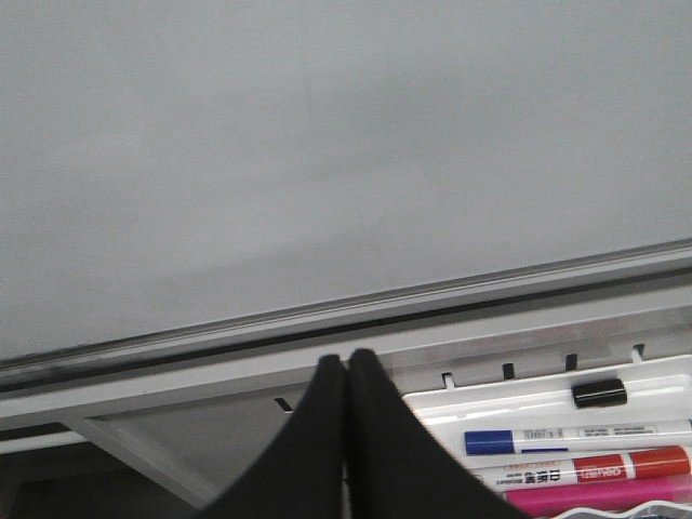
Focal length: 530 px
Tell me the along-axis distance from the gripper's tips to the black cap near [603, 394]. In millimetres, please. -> ~193 mm
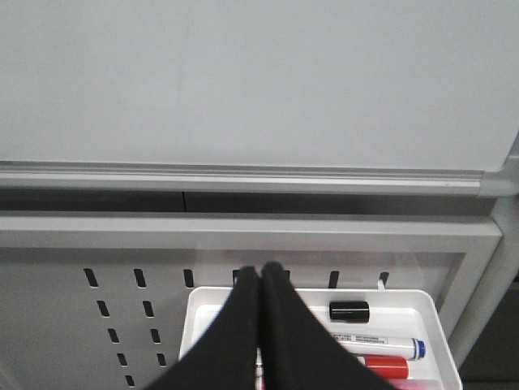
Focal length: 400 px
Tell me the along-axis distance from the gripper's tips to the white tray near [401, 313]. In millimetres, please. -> ~173 mm
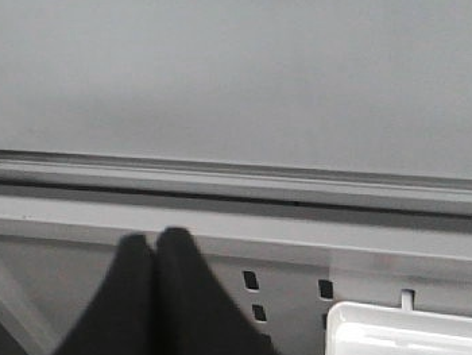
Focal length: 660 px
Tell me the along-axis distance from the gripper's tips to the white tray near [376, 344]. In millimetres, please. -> ~181 mm
